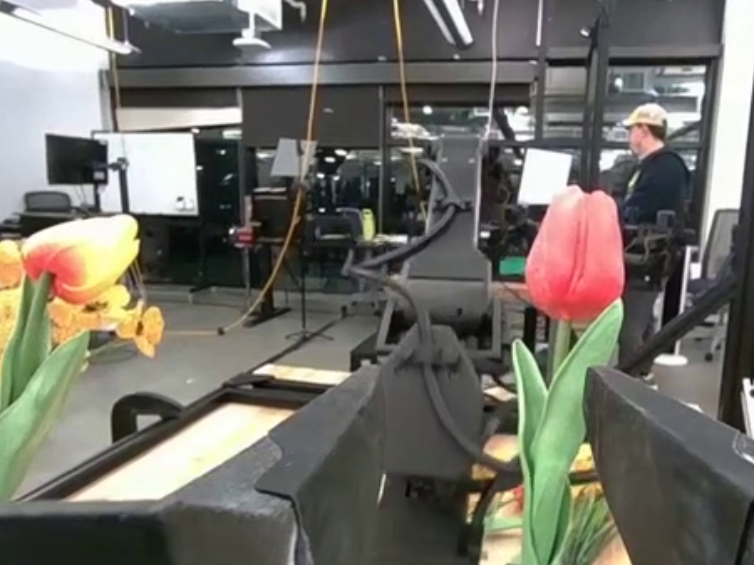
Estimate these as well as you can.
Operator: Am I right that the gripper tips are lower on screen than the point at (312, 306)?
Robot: Yes.
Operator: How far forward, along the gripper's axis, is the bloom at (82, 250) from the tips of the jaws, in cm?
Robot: About 11.7 centimeters.
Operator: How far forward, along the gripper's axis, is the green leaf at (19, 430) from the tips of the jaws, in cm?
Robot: About 7.8 centimeters.
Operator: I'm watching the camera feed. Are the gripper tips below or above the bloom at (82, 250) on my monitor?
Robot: In the picture, the gripper tips are below the bloom at (82, 250).
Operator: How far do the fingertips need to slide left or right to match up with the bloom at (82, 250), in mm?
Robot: Around 156 millimeters to the left.
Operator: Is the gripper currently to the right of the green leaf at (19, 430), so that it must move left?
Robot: Yes.
